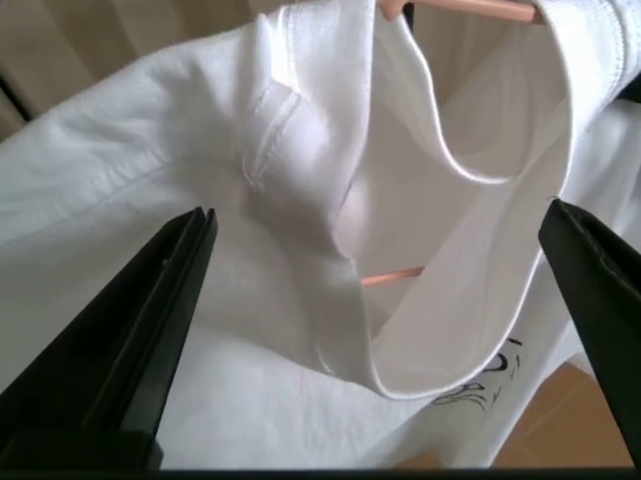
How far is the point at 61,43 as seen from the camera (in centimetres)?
69.0

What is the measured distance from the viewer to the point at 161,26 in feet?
2.453

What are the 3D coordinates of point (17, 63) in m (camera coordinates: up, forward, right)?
(0.265, 0.692, -0.455)

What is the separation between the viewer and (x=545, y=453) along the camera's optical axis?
3.771ft

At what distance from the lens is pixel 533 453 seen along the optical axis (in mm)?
1154

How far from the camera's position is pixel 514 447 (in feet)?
3.785

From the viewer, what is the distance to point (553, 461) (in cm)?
112.1

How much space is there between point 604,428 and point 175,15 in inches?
55.15

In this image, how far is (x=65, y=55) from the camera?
0.701 metres

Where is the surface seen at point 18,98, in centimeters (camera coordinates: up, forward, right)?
(22.3, 72.2, -47.3)

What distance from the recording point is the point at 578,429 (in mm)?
1171

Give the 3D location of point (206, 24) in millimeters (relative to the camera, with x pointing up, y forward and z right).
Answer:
(373, 778, -195)

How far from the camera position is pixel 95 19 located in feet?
2.288
